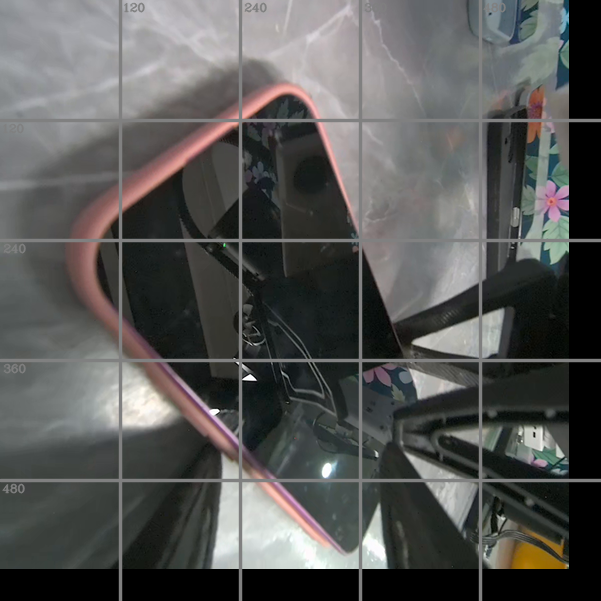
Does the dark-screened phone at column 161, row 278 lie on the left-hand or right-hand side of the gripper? left
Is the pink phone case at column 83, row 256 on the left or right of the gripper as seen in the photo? left
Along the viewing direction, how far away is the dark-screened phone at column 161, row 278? 7.6 centimeters
